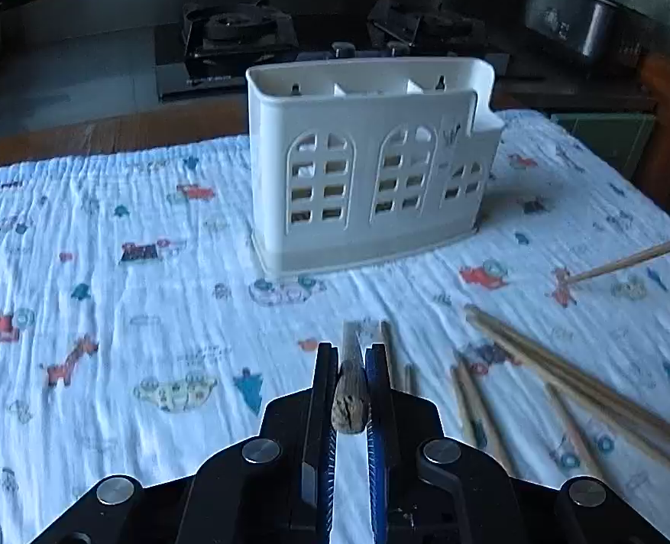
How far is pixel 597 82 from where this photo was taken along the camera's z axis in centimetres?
91.5

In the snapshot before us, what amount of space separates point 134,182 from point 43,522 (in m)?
0.33

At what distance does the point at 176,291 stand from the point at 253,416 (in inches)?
4.73

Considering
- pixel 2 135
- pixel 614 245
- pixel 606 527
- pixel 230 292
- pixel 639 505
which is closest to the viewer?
pixel 606 527

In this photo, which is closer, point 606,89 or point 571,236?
point 571,236

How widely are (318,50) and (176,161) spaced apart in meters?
0.48

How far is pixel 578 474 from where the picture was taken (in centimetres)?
24.2

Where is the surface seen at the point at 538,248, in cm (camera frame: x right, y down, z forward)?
(18.5, -2.0, 40.3)

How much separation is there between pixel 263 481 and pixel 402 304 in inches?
10.95

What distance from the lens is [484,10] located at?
3.802 ft

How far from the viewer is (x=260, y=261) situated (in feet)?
1.19

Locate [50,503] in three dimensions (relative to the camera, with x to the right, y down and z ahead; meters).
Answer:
(-0.159, 0.132, 0.205)

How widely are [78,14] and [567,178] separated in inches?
39.82

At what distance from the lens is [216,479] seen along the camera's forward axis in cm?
6.7

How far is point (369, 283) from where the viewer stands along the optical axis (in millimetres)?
357

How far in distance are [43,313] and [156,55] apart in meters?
0.61

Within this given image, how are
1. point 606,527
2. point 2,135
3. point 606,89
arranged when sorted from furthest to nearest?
point 606,89 > point 2,135 > point 606,527

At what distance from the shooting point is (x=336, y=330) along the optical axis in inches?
12.59

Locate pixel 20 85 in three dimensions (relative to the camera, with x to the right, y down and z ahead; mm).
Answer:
(-559, -315, 645)

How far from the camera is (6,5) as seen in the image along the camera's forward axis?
66.2 cm

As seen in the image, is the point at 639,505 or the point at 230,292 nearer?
the point at 639,505

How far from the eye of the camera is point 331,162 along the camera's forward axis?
300 mm
